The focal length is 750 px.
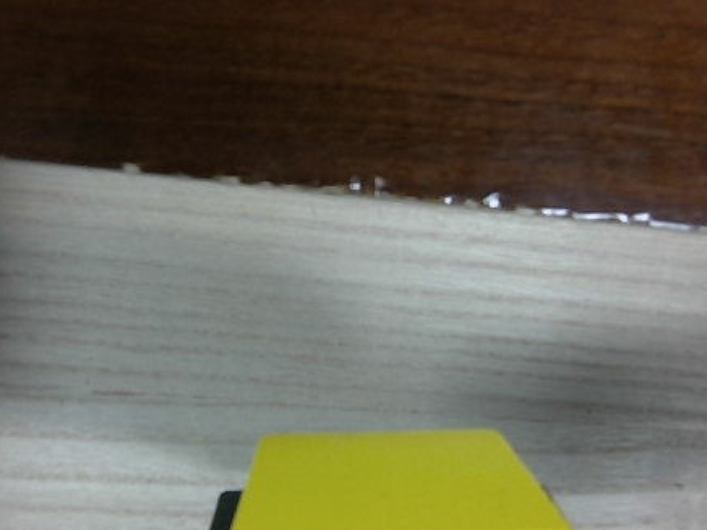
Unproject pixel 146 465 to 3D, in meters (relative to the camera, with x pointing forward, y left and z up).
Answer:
(0.215, 0.060, -0.058)

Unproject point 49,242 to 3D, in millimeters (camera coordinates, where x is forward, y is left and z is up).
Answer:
(205, 84, 6)

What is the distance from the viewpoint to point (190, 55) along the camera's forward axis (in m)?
0.139

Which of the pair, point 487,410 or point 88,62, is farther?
point 487,410

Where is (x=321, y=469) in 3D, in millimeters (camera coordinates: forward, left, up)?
(130, 6, -35)

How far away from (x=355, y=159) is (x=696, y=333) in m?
0.141

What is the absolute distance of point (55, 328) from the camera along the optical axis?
8.18 inches

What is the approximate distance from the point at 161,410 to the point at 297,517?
0.111m

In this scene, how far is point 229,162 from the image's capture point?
0.142 metres

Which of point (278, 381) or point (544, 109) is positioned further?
point (278, 381)

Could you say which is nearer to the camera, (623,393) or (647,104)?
(647,104)

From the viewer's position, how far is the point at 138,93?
139 millimetres

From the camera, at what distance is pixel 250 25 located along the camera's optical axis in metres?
0.140

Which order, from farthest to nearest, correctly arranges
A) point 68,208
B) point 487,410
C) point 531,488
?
point 487,410 → point 68,208 → point 531,488

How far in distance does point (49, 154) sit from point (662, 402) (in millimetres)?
190

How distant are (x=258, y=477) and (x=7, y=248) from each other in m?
0.118

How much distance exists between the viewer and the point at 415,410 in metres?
0.225

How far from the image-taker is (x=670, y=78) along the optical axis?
15.2cm

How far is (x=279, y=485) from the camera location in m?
0.124

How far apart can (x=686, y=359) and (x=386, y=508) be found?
6.00 inches

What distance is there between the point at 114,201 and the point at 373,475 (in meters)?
0.119

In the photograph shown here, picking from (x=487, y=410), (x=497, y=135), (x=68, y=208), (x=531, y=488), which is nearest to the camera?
(x=531, y=488)

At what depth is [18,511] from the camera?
0.706ft
